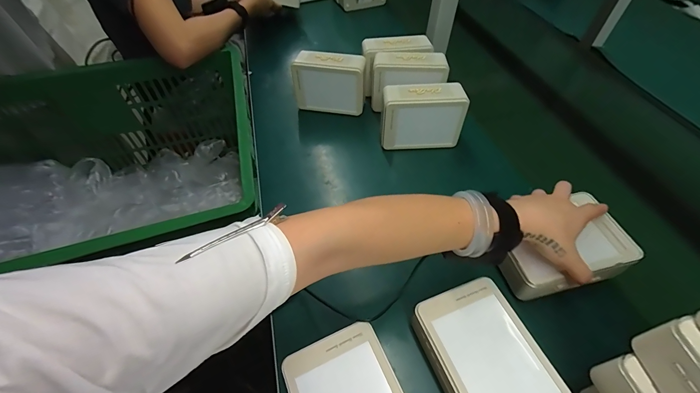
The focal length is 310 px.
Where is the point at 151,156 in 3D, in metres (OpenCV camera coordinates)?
(-0.530, -0.108, 0.832)

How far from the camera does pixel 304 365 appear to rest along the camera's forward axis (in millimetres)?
326

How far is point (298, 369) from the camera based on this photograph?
324mm

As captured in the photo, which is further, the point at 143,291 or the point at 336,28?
the point at 336,28

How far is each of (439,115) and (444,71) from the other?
0.339 feet

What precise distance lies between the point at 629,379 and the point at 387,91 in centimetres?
45.6

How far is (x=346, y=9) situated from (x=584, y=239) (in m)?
0.849

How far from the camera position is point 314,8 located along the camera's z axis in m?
0.945

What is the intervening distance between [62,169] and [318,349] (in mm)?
801

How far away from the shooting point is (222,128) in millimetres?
840

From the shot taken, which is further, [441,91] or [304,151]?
[304,151]

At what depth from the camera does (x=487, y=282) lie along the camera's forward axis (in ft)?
1.223

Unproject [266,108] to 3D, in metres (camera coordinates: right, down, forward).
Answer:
(-0.182, -0.192, 0.675)

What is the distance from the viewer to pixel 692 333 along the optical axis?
8.95 inches

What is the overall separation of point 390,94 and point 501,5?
2.974 ft

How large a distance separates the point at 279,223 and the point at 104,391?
0.140m

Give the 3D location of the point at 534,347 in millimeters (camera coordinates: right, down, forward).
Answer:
(196, 161, 331)

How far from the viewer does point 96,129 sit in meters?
0.739

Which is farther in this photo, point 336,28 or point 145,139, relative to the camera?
point 336,28

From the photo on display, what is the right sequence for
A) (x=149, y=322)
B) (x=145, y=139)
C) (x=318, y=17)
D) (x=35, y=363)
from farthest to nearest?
(x=318, y=17) → (x=145, y=139) → (x=149, y=322) → (x=35, y=363)

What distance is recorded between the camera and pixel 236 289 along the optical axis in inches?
8.20

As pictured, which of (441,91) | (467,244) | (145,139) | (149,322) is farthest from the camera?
(145,139)

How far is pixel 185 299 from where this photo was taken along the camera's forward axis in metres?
0.191
